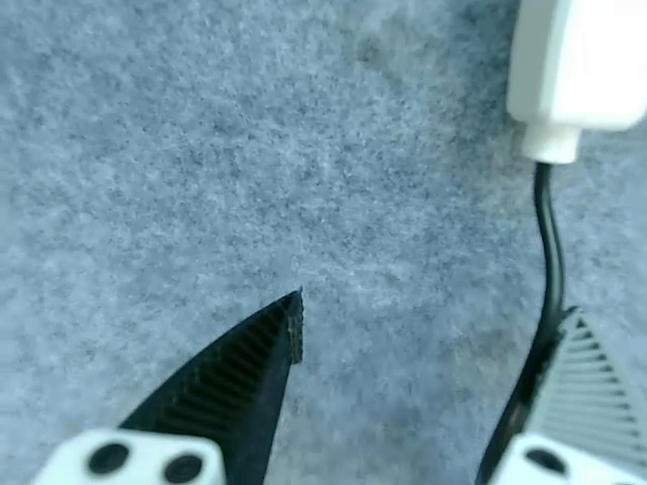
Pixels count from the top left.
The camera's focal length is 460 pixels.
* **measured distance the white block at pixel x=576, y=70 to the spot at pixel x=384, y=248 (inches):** 2.5
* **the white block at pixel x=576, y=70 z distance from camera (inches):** 3.2
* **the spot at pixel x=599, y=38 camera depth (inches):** 3.1
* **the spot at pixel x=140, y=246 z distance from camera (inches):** 5.6
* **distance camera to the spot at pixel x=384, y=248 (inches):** 5.1
